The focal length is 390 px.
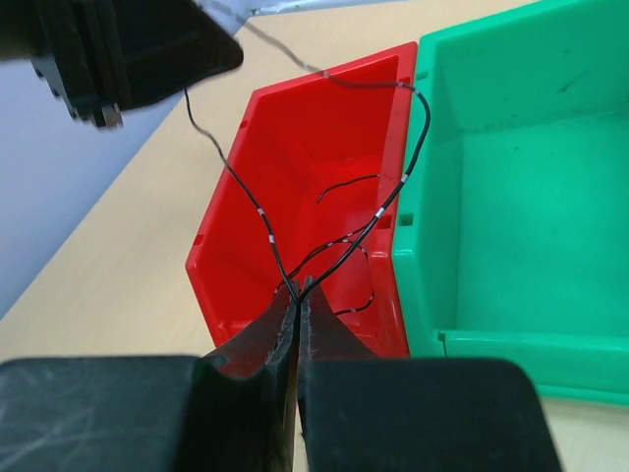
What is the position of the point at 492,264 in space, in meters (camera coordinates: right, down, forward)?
(0.096, 0.014, 0.211)

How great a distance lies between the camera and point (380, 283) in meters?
0.162

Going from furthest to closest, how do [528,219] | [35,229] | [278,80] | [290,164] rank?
[35,229] → [278,80] → [290,164] → [528,219]

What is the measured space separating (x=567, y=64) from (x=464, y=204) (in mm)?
90

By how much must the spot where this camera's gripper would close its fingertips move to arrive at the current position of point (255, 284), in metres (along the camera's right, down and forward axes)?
(-0.034, 0.010, 0.101)

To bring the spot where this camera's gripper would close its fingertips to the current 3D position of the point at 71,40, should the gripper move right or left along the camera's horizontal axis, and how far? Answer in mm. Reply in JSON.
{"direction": "left", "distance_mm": 80}

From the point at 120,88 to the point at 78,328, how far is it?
0.975ft

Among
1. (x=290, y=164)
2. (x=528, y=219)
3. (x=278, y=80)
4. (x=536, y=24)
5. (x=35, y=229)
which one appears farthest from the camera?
(x=35, y=229)

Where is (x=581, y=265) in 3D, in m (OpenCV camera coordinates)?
(0.131, 0.013, 0.189)

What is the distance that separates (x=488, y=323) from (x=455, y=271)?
3.2 cm

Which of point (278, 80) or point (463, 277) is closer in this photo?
point (463, 277)

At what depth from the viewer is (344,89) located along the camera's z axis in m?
0.247

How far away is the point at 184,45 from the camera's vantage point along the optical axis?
18.6cm

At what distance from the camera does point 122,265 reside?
391 mm

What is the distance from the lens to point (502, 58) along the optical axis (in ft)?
0.684

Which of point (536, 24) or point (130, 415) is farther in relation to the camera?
point (536, 24)

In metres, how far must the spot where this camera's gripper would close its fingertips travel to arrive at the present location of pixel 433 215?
0.071

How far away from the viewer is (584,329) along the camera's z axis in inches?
6.91

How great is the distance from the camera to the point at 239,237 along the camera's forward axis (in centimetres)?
24.1

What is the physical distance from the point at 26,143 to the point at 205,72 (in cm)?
39.5

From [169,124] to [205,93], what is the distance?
0.063 m

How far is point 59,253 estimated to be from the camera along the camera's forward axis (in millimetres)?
476

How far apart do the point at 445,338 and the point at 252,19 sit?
1.816 feet

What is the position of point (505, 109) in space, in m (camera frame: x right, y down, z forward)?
(0.117, -0.080, 0.237)

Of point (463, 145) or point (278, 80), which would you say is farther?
point (278, 80)

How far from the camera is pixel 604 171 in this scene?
0.207 meters

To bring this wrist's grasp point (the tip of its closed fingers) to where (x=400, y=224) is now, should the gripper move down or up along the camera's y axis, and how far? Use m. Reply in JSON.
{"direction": "up", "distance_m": 0.025}
